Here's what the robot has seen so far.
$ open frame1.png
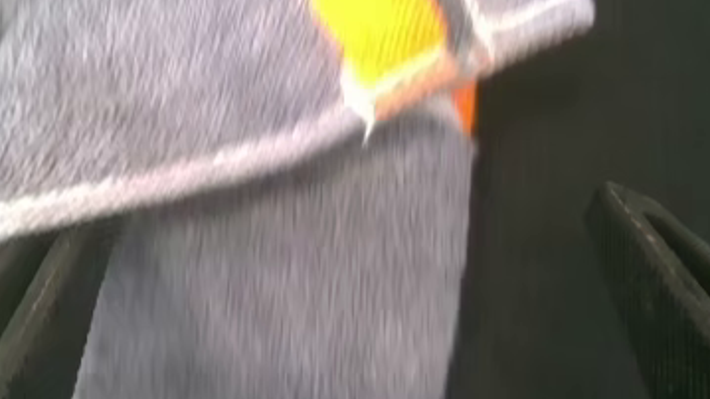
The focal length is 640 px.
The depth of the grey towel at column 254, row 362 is 127 mm.
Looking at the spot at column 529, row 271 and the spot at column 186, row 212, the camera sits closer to the spot at column 186, row 212.
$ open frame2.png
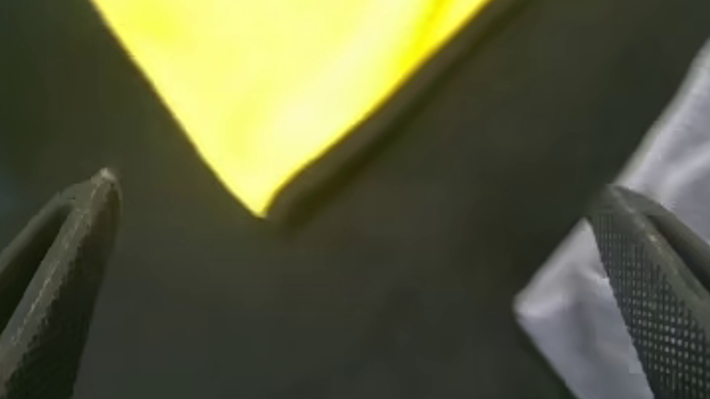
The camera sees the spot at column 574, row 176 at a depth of 259 mm.
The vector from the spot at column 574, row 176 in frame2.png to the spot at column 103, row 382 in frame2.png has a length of 200 mm.
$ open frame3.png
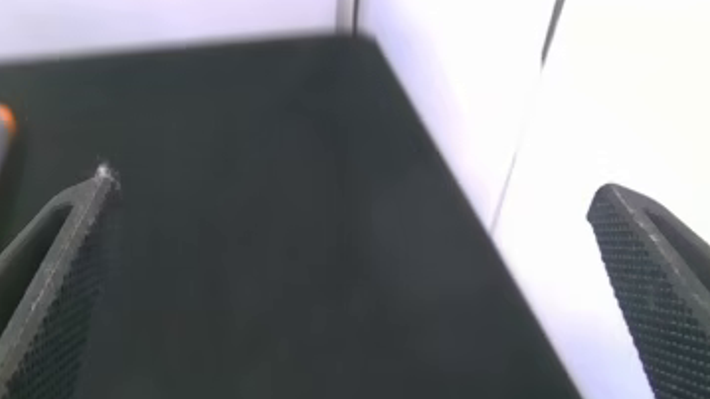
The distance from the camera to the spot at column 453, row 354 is 435 mm.
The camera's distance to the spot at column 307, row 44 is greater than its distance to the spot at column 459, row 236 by 223 mm.
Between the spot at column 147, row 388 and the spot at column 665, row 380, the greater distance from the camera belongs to the spot at column 147, row 388.
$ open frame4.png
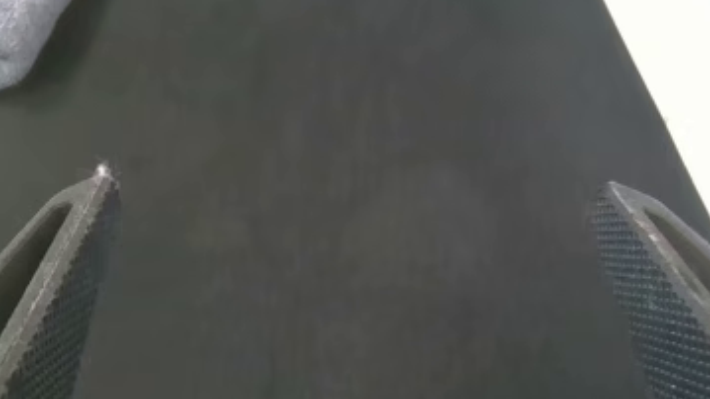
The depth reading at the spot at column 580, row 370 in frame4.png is 310 mm.
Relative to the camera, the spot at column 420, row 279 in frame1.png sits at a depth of 138 mm.
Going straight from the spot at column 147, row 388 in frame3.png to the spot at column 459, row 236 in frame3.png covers 267 mm.
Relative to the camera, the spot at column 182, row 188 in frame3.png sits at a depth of 545 mm.
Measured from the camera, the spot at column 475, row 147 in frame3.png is 541 mm away.
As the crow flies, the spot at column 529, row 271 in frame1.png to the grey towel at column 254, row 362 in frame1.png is 92 mm.
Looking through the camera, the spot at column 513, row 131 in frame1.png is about 184 mm away.
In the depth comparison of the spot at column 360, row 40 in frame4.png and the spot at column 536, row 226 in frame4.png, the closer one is the spot at column 536, row 226 in frame4.png.
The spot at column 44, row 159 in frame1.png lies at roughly 113 mm from the camera.
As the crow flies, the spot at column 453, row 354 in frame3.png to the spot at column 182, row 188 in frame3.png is 267 mm.
